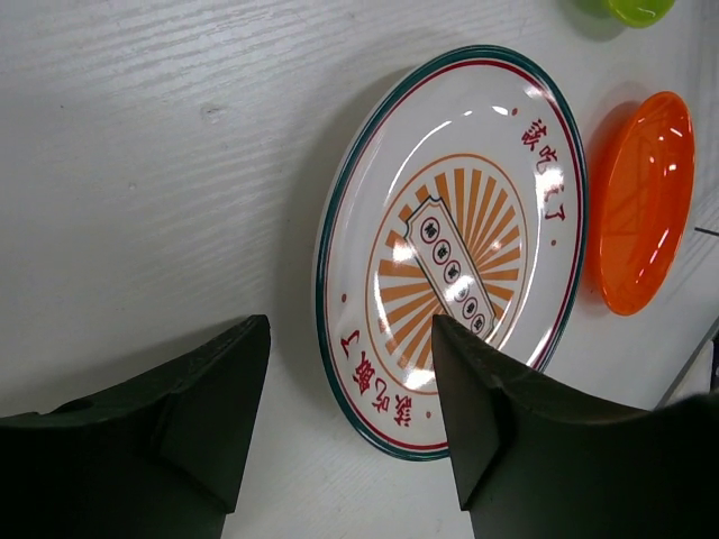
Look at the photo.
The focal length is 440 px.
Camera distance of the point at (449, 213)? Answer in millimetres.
About 194 mm.
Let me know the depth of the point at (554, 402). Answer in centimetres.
About 7.4 cm.
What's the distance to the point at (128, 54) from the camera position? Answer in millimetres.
Estimated at 111 mm.
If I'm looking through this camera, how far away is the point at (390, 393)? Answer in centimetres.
The depth is 18.7 cm.
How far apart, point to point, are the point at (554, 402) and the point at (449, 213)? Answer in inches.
Somewhere around 5.1 in.
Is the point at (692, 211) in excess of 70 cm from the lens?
No
